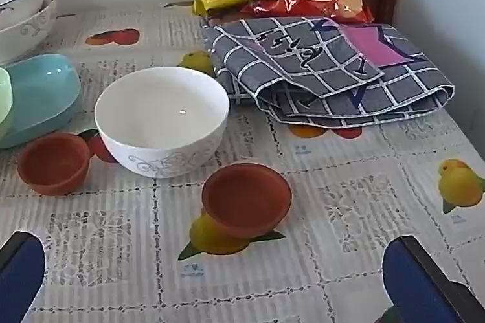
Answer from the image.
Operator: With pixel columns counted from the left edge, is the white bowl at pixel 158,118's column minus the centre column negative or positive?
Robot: Negative
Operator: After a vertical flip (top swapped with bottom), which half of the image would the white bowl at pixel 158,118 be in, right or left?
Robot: Left
